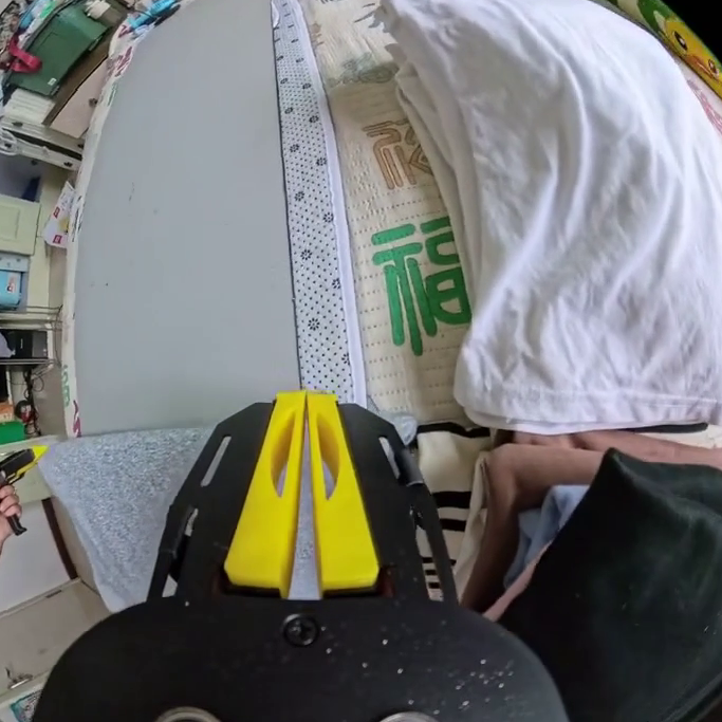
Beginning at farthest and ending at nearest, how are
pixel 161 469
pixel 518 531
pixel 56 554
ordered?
1. pixel 56 554
2. pixel 161 469
3. pixel 518 531

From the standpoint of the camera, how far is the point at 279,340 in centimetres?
25.2

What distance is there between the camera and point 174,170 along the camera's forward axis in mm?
298

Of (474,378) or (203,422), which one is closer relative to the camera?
(474,378)

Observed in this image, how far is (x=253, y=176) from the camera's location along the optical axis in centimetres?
26.6

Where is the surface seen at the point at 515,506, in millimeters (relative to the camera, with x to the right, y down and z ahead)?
(99, 85, 159)

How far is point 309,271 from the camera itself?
0.820 ft

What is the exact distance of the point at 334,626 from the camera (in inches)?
1.55

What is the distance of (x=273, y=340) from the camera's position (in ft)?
0.831

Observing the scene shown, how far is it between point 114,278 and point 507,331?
46.7 centimetres

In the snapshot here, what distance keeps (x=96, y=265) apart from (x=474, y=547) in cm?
60.1

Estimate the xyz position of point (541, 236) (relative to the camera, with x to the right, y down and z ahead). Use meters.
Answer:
(0.110, -0.076, 0.157)

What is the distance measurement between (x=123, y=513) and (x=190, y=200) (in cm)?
40.2

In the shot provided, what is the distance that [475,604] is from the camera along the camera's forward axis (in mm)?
171

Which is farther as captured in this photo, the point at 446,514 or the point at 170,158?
the point at 170,158

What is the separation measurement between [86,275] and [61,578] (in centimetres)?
260.7

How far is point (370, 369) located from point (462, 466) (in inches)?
4.07

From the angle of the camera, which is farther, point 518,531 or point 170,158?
point 170,158

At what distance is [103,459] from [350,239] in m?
0.391

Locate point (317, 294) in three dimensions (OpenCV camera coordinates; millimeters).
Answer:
(-35, -56, 247)

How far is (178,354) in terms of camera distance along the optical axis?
0.280 meters

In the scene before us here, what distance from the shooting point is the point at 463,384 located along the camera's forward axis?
0.193m

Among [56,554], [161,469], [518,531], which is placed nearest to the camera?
[518,531]
